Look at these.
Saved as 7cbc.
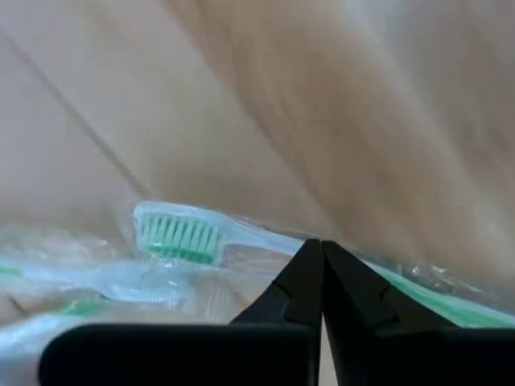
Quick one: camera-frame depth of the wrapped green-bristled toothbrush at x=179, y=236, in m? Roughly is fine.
0.12 m.
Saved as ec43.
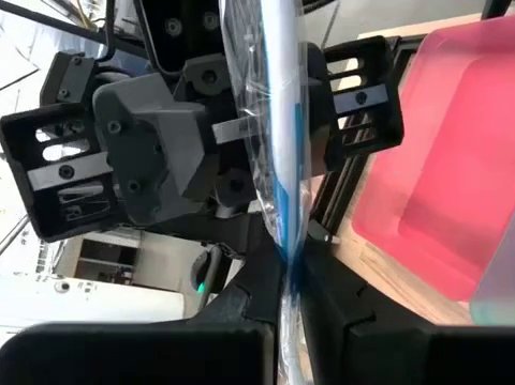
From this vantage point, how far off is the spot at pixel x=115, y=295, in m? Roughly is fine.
3.81 m.
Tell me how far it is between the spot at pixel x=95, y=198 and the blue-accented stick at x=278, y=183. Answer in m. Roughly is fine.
0.11 m.
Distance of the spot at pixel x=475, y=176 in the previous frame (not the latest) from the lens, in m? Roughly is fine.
0.10 m.
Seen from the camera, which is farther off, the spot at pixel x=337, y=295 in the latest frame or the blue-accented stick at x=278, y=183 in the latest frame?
The blue-accented stick at x=278, y=183 in the latest frame.
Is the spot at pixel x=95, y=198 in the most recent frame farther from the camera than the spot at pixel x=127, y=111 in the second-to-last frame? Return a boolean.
True
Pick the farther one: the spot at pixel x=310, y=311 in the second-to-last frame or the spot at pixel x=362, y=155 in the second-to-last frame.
The spot at pixel x=362, y=155 in the second-to-last frame.
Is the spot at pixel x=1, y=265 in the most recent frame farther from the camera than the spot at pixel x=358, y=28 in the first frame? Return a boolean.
True
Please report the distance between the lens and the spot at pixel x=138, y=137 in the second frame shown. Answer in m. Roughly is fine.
0.14 m.
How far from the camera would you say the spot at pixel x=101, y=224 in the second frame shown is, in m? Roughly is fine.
0.16 m.
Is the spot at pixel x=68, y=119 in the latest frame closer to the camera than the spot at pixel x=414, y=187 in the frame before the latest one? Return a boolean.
False
